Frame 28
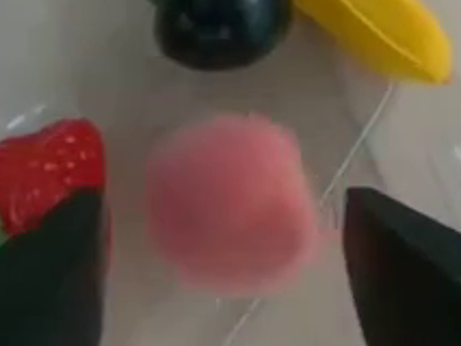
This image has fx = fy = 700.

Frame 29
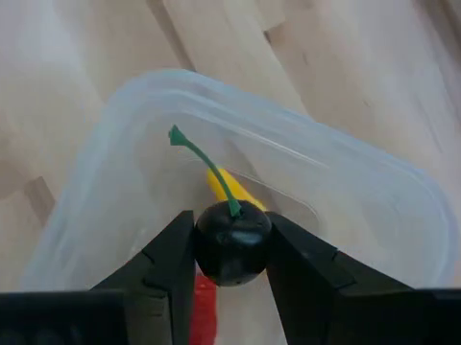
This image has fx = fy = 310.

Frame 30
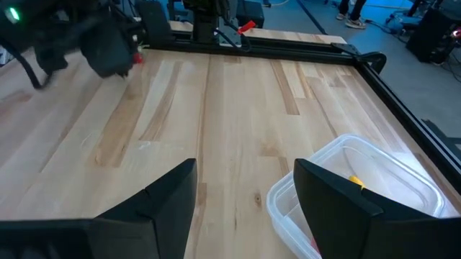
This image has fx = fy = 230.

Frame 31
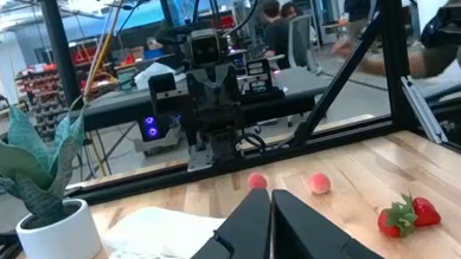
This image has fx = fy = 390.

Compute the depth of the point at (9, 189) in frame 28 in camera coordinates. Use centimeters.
11.0 centimetres.
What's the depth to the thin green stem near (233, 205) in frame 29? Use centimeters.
9.0 centimetres.
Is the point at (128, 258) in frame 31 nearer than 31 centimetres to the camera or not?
No.
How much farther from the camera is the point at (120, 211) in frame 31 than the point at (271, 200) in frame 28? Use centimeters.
40.1 centimetres.
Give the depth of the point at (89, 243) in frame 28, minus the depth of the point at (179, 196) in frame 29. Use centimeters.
-6.3 centimetres.
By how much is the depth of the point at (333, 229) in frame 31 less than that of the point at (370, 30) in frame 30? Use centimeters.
335.7 centimetres.
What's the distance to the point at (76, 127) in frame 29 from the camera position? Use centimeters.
15.0 centimetres.
